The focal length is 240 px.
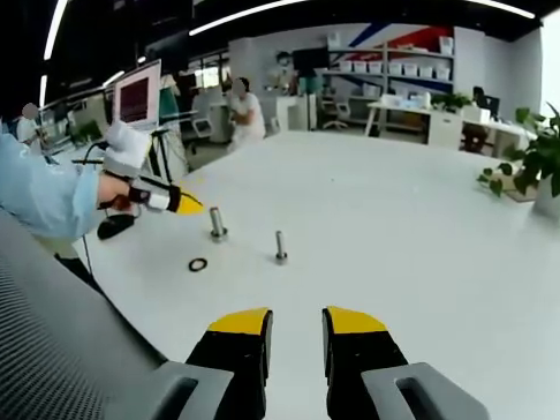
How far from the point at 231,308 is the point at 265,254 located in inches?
4.97

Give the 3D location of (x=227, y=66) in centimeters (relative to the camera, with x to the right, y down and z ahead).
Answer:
(-145.0, -385.3, 564.3)

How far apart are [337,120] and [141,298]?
16.778 ft

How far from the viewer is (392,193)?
0.584m

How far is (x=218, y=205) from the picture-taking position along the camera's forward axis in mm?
595

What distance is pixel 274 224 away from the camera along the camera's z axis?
50.2 cm

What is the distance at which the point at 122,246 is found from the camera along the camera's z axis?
0.459 metres

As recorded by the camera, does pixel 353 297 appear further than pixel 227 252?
No

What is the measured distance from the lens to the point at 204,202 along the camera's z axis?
24.23 inches

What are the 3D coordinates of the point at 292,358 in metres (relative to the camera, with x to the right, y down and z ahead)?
(0.013, 0.174, 0.247)

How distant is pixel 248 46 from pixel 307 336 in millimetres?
6697

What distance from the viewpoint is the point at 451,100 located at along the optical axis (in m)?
2.423

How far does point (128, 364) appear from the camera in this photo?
0.227 metres

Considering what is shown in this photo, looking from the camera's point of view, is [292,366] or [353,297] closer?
[292,366]

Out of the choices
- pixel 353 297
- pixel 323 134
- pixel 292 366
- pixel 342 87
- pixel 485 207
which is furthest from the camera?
pixel 342 87

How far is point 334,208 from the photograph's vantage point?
1.779 feet

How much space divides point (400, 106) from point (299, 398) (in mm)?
3199

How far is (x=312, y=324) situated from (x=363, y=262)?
14.6 centimetres

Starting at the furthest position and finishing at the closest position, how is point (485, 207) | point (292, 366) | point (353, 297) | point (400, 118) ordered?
point (400, 118) > point (485, 207) > point (353, 297) > point (292, 366)

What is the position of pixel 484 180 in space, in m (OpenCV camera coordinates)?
(0.614, -0.082, 0.537)

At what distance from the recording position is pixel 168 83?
1716mm

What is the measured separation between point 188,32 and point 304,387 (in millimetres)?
2104
